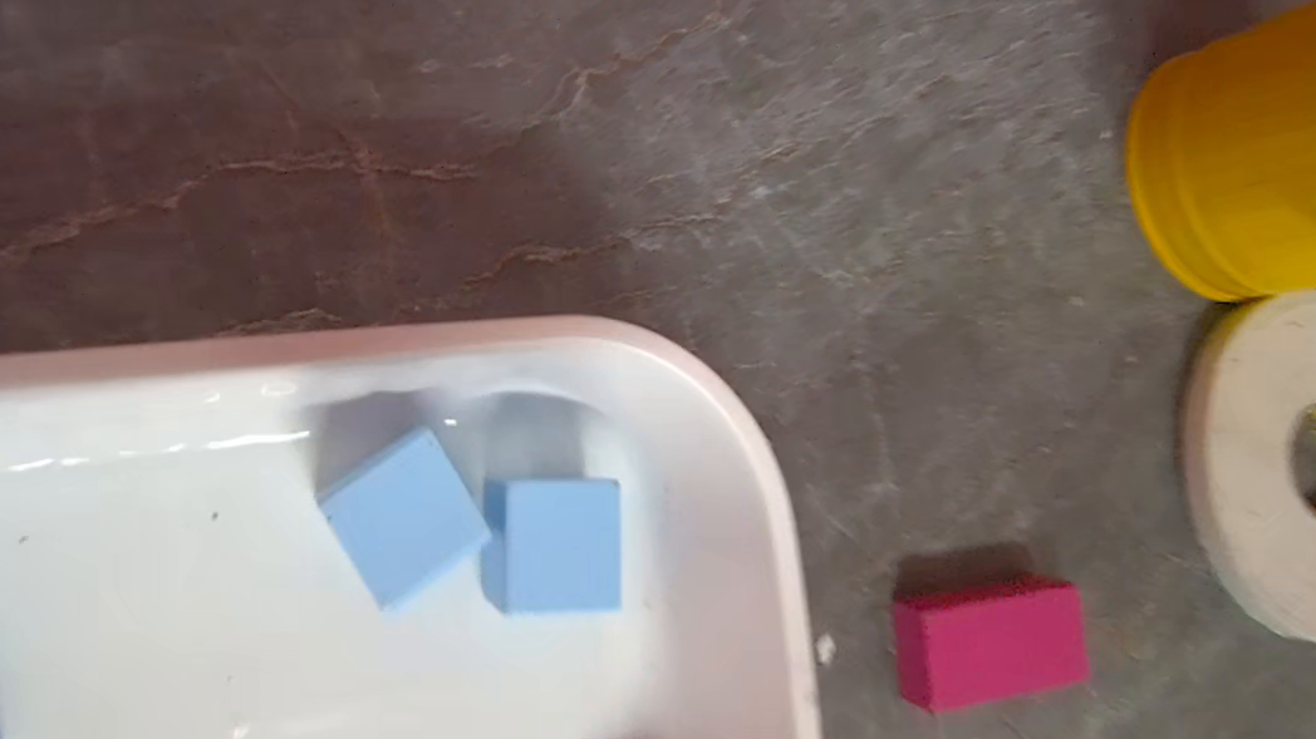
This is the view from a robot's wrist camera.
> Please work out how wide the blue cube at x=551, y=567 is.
roughly 1.2 in
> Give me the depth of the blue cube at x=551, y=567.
roughly 8.0 in
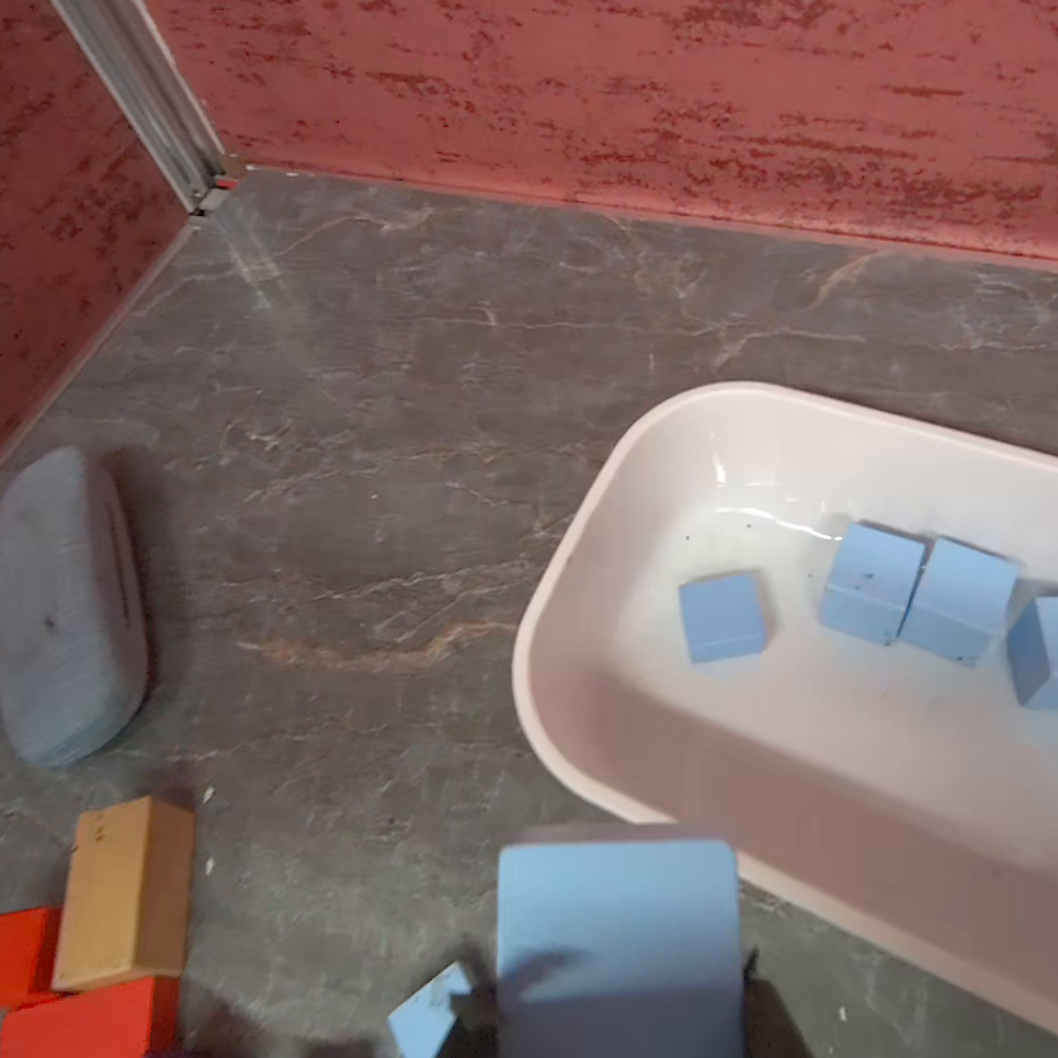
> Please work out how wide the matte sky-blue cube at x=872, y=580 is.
roughly 1.2 in
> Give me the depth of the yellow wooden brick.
roughly 10.8 in
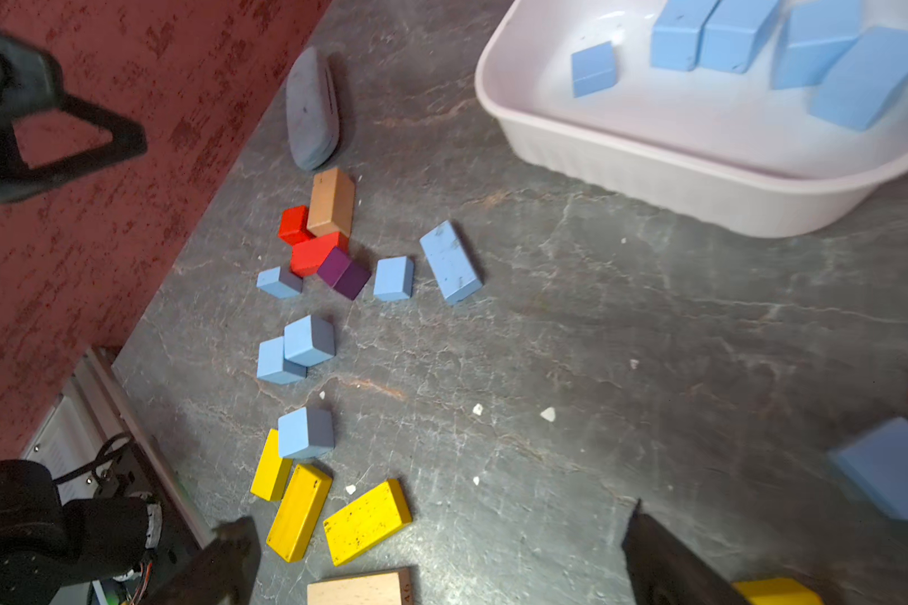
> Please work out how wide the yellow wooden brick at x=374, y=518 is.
roughly 1.2 in
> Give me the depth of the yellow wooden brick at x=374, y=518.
roughly 10.1 in
